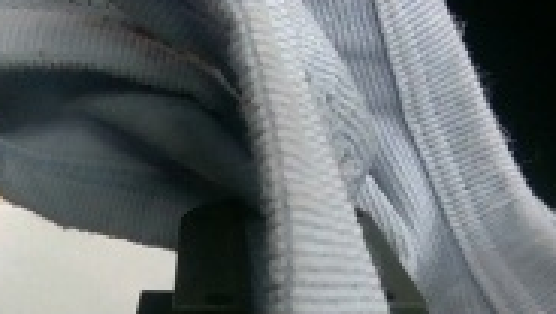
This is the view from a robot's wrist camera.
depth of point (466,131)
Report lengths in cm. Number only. 13.3
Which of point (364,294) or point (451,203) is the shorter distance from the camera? point (364,294)
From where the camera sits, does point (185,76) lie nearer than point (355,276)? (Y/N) N
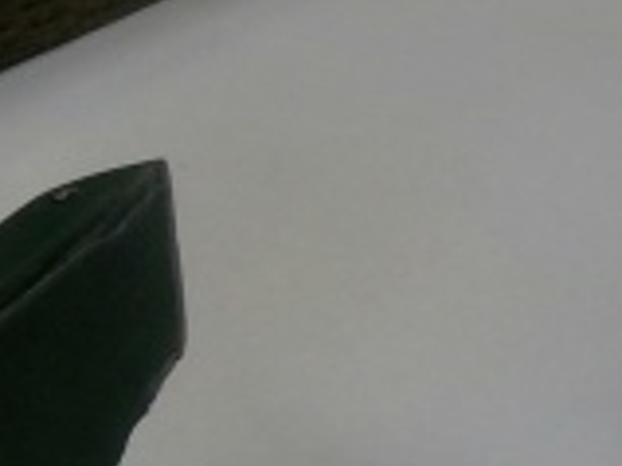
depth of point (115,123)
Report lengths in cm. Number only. 37.1
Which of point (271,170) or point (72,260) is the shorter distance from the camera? point (72,260)
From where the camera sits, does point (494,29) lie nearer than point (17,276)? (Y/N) N
